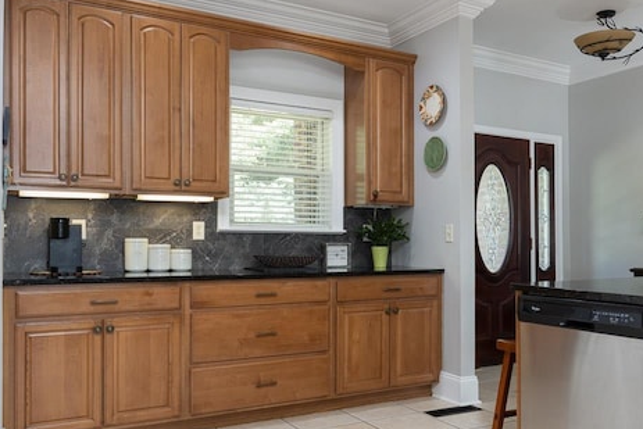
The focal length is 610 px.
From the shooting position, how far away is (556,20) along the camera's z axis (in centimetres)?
459

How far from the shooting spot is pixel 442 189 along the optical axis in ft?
14.1

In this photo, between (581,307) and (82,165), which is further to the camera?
(82,165)

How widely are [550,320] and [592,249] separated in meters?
3.54

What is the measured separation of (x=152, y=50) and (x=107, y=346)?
67.8 inches

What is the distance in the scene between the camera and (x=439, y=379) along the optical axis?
13.8 feet

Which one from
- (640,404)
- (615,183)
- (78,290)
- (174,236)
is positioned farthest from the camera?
(615,183)

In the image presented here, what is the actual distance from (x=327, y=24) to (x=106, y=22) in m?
1.65

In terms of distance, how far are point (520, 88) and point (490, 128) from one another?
0.55 meters

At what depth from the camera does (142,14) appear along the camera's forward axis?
3.64 m

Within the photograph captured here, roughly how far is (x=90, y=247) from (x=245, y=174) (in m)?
1.16

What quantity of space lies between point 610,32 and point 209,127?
2.55 meters

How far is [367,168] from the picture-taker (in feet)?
14.5

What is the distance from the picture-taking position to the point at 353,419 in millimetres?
3701

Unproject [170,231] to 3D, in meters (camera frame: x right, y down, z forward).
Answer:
(-0.99, 0.11, 4.01)

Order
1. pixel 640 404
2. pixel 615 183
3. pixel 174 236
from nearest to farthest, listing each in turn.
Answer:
pixel 640 404 < pixel 174 236 < pixel 615 183

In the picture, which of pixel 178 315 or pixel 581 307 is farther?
pixel 178 315

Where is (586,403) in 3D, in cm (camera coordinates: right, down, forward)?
(100, 71, 223)

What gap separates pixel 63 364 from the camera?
309 centimetres

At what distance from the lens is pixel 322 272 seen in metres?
3.84

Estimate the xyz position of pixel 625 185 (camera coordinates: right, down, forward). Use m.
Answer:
(2.70, -0.26, 5.34)

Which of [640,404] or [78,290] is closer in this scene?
[640,404]

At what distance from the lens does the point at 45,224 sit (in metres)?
3.67
